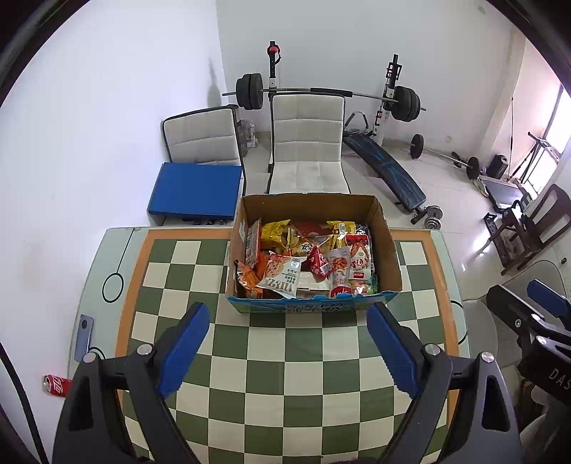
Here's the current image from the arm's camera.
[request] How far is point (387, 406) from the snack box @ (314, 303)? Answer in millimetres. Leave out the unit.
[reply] 284
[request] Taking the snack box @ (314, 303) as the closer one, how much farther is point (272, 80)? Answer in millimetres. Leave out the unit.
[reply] 758
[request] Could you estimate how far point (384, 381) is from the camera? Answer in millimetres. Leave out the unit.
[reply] 356
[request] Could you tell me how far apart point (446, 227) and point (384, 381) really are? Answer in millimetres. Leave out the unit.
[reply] 1633
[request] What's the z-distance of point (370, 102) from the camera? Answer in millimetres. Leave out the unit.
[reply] 1569
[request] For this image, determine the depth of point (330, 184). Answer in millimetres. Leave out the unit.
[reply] 1082
